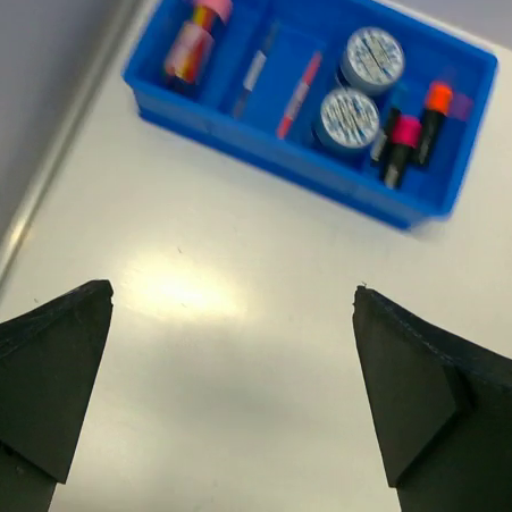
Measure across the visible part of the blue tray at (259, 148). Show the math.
True size ≈ 34.8 cm
Opposite edges: (153, 14), (472, 150)
Apparent size = √((472 - 153)² + (150 - 14)²) = 347 px
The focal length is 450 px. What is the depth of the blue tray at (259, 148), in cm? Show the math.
Distance = focal length · true size / apparent size = 450 · 34.8 / 347 = 45.1 cm
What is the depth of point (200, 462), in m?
0.45
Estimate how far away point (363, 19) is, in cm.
47.9
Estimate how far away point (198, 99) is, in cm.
50.6
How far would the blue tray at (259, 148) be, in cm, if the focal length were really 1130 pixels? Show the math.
Distance = focal length · true size / apparent size = 1130 · 34.8 / 347 = 113.3 cm
